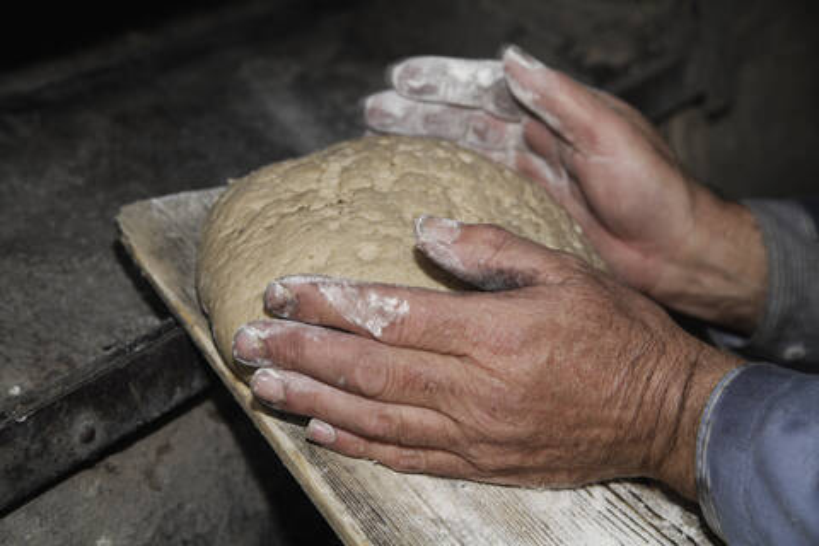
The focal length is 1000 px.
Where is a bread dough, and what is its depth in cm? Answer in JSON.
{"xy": [357, 219], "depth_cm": 52.6}
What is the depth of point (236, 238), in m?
0.541
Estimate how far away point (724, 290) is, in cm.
67.2
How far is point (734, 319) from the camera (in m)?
0.685
